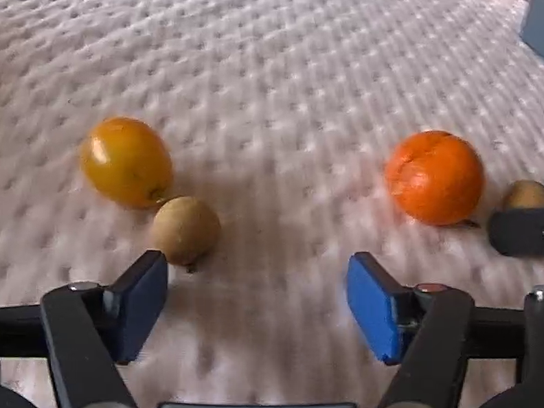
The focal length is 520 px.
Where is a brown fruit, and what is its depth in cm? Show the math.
Location: (185, 231)
Endpoints: (160, 209), (208, 251)
Size in pixels = sqrt((208 - 160)^2 + (251 - 209)^2) = 64 px
Real size ≈ 2.2 cm
Depth = focal length * real size / size in pixels = 520 * 2.2 / 64 = 17.9 cm
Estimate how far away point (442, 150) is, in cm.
18.7
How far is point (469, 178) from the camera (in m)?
0.18
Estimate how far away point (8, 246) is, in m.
0.17
